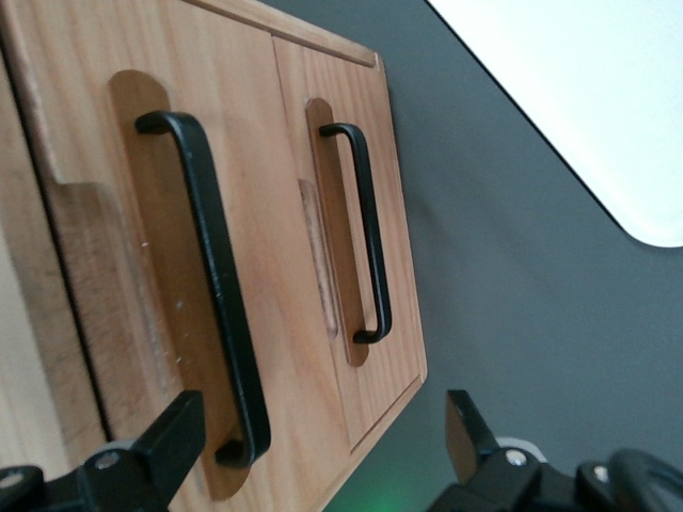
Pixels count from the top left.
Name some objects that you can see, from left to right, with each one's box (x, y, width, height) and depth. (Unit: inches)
1. wooden cabinet: [0, 0, 426, 512]; 6.6 in
2. white panel: [429, 0, 254, 246]; 12.2 in

